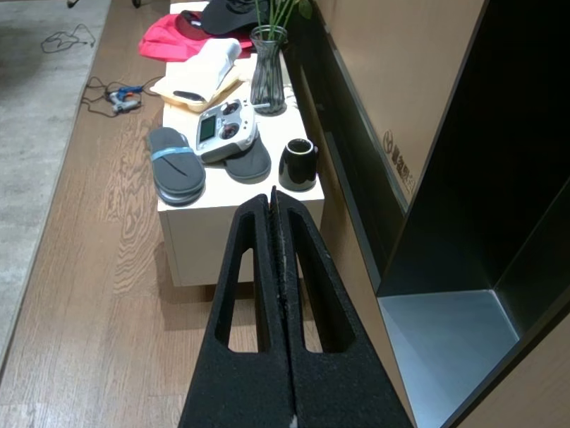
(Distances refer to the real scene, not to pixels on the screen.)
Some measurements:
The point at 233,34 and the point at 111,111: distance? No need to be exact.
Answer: 73 centimeters
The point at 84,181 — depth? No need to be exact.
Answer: 159 centimeters
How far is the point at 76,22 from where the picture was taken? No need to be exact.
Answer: 244 centimeters
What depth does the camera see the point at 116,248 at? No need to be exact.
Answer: 138 centimeters
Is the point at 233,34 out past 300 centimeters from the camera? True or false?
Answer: False
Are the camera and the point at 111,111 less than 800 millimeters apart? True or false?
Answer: False
